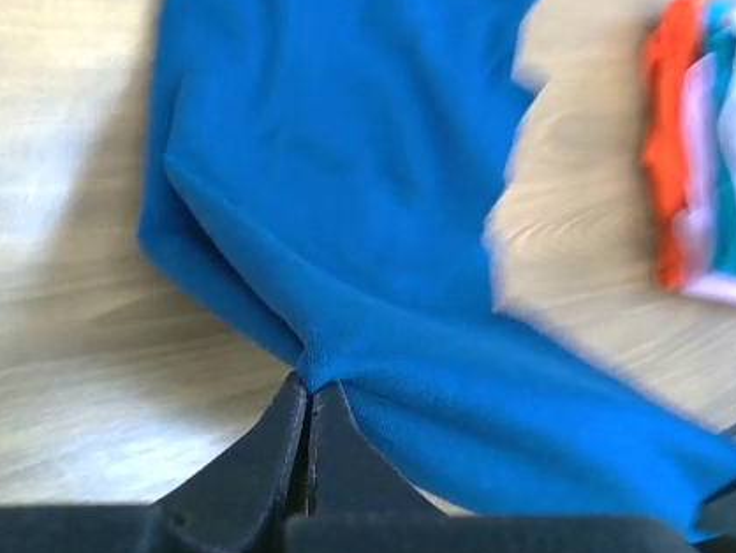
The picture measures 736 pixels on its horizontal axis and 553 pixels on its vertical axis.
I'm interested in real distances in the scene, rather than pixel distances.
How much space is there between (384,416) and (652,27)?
51.2cm

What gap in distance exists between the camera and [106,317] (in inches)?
10.53

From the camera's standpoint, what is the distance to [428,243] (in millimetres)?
365

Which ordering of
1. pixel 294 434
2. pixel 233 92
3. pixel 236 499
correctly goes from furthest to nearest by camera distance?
1. pixel 233 92
2. pixel 294 434
3. pixel 236 499

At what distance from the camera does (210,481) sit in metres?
0.09

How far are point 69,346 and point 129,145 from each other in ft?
0.28

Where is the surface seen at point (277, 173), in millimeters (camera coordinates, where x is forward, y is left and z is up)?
(313, 41, 46)

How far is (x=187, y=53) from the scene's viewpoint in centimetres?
29.2

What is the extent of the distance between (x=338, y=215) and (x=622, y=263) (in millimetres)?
275

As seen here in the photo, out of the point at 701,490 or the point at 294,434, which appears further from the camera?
the point at 701,490

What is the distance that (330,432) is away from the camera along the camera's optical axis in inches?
4.15

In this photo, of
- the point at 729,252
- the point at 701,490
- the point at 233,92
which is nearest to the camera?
the point at 701,490

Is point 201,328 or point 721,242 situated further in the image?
point 721,242

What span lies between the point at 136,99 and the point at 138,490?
0.522ft

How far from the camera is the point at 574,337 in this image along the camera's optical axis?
47.4 centimetres

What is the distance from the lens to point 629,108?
1.753 feet

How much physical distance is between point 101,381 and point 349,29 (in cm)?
21.1

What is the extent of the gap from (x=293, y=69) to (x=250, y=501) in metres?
0.28

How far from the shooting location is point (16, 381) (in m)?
0.24

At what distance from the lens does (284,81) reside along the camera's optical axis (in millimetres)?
322

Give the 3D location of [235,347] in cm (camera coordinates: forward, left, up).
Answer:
(30.4, 5.9, -3.2)

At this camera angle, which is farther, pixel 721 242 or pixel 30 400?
pixel 721 242

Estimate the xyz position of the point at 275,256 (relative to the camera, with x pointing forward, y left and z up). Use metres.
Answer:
(0.223, 0.030, 0.006)
